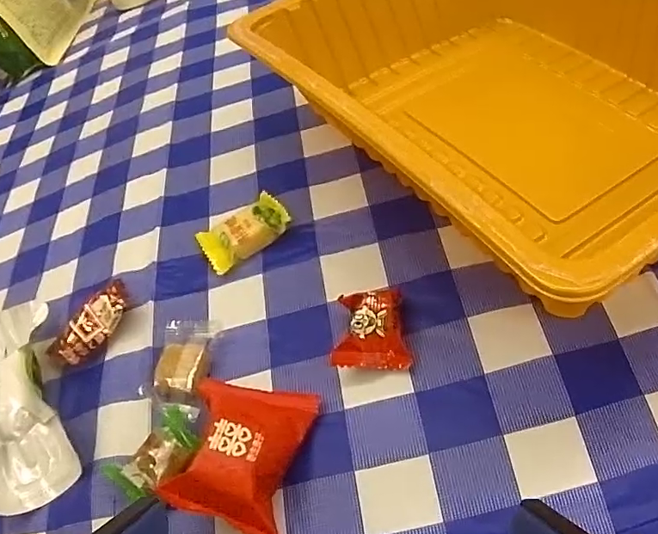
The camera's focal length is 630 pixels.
**Give an estimate of the distance between the yellow snack seen at (243, 230) and the large red packet seen at (242, 448). I need it in cm.**
12.8 centimetres

**Distance of the empty orange tray seen at (547, 104) from the lens? I need it in cm.**
34.7 centimetres

**How far off is the large red packet seen at (242, 448) from whoever took this picture? I need it in cm.**
22.1 centimetres

**depth check: pixel (520, 445) vs the yellow snack seen at (243, 230), which is farther**
the yellow snack seen at (243, 230)

**Along the viewing direction, how far away is pixel (358, 93)? I need it in cm.**
39.2 centimetres

**Give me the depth of pixel (642, 42). I need it in cm.**
32.9 centimetres

**Check if pixel (495, 141) is closer to camera than pixel (54, 93). (yes/no)**
yes

**Estimate the camera's range to pixel (284, 335). I need it in cm.**
28.3 centimetres

